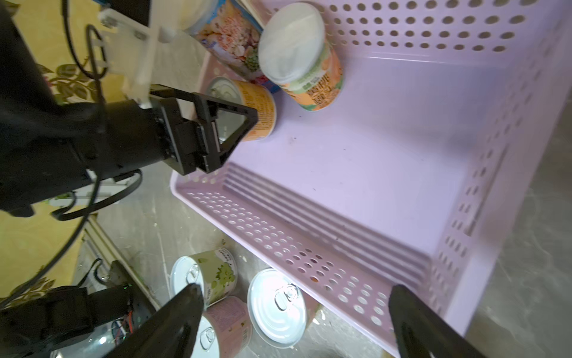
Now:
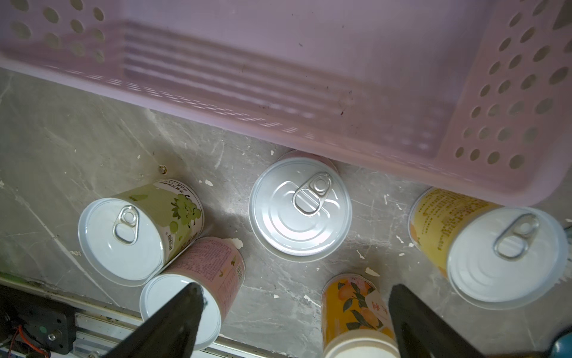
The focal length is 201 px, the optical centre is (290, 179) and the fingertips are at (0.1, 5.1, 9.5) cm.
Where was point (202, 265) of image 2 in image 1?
[221, 318]
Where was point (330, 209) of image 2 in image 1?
[294, 313]
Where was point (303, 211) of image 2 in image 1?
[278, 306]
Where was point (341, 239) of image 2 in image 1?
[297, 340]
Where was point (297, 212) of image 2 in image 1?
[275, 306]
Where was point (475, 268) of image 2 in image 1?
out of view
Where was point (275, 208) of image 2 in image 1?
[264, 297]
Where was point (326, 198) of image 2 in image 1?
[292, 304]
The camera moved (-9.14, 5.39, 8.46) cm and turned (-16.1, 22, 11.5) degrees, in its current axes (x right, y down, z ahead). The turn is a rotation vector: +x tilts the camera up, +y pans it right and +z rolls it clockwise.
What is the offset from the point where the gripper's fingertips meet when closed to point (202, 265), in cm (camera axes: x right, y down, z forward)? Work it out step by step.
Same point in image 1: (221, 318)
Lens distortion: small, but non-square pixels can throw off triangulation
Depth by eye ~ 18.6 cm
Right of the camera ~ -8.2 cm
Down from the camera ~ 7.5 cm
Offset = (right, down, depth) - fingertips = (-8.2, 7.5, 18.6) - (0.1, 5.1, 9.5) = (-8.3, 2.4, 9.1) cm
If I closed now, would that point be between the fingertips? no
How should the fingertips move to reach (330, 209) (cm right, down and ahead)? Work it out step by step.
Same point in image 1: (294, 313)
Lens distortion: small
Corrected for the turn = (294, 313) rotated by (16.1, -22, -11.5) degrees = (238, 251)
Shift in x = 238 - 330 = -92 px
Pixels from centre = 238 - 290 = -52 px
Depth = (focal length * move right - pixels from centre * move ahead) / shift = (201 * (-9.14) - (-52) * 8.46) / (-92) = (-1837.14 - (-439.92)) / (-92) = -1397.22 / (-92) = 15.2 cm
Right of the camera ~ 3.0 cm
Down from the camera ~ 2.1 cm
Offset = (right, down, depth) - fingertips = (3.0, 2.1, 15.2) - (0.1, 5.1, 9.5) = (2.9, -3.0, 5.7) cm
If I closed now, would that point be between the fingertips? no
